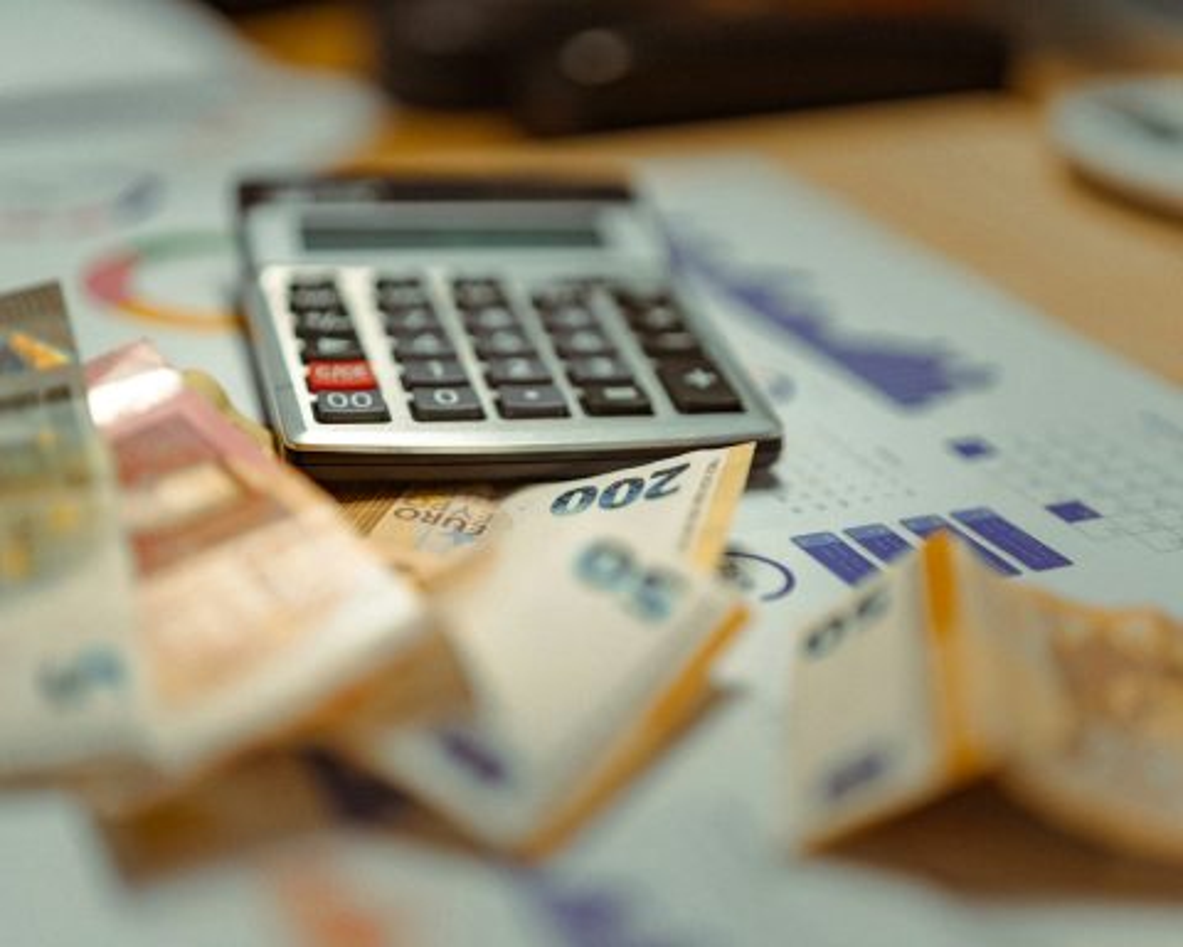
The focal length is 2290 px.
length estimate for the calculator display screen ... 7.1 centimeters
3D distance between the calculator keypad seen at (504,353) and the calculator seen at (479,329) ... 1.4 centimeters
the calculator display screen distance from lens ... 54.2 centimeters
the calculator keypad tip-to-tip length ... 8.8 centimeters
